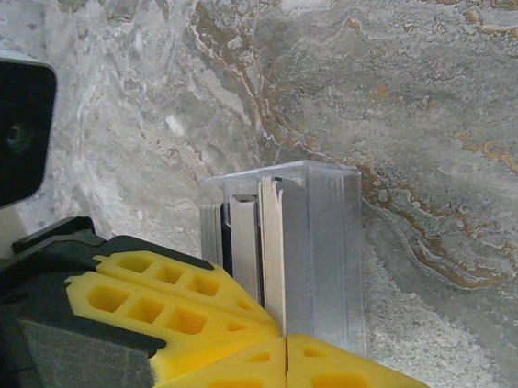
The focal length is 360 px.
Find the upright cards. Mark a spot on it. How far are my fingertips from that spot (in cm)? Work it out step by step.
Where the fingertips would meet: at (287, 353), depth ≈ 9.3 cm
Upright cards: at (271, 244), depth ≈ 11.9 cm
Ahead = object depth - fingertip depth = 11.9 - 9.3 = 2.6 cm
Right of the fingertips ≈ -0.5 cm
Down from the fingertips ≈ -2.7 cm
Straight-line distance = √(ahead² + right² + down²) = √(2.6² + (-0.5)² + (-2.7)²) = 3.8 cm
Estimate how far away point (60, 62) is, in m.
0.545
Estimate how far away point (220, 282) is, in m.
0.125
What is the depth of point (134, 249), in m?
0.128
